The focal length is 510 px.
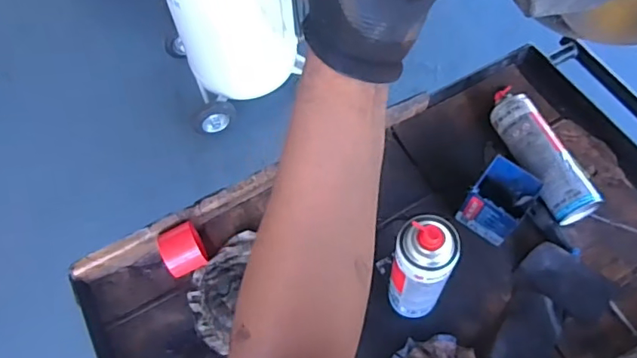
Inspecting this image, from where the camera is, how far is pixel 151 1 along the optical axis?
216.4 cm

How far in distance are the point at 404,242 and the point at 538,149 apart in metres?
0.32

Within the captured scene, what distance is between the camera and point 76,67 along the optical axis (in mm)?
2110

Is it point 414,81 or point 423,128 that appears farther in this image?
point 414,81

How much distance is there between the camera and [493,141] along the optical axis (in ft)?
2.58

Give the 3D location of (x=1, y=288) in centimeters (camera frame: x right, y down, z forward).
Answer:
(-103.1, 35.8, 166.3)

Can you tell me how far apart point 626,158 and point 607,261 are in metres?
0.17

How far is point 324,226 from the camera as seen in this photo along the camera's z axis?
31.6 centimetres

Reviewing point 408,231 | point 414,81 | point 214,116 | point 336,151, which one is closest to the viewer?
point 336,151

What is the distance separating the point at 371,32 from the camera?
273 millimetres

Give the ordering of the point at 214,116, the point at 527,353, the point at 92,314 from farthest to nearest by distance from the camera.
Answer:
the point at 214,116
the point at 92,314
the point at 527,353

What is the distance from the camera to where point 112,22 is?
216.8 centimetres

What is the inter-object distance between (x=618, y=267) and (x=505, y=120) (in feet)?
0.84

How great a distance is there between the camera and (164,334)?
2.273ft

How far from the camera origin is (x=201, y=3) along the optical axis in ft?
4.54

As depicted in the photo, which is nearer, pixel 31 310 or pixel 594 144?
pixel 594 144

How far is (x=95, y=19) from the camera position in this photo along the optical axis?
215.5 cm

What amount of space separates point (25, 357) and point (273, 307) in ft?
5.46

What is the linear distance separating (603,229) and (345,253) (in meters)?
0.56

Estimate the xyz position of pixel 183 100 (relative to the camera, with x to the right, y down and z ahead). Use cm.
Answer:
(-46.7, -27.2, 176.1)

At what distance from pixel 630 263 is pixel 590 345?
13.6 centimetres

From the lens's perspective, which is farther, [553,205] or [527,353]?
[553,205]

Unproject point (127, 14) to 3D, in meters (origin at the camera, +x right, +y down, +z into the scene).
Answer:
(-0.812, -0.699, 2.175)
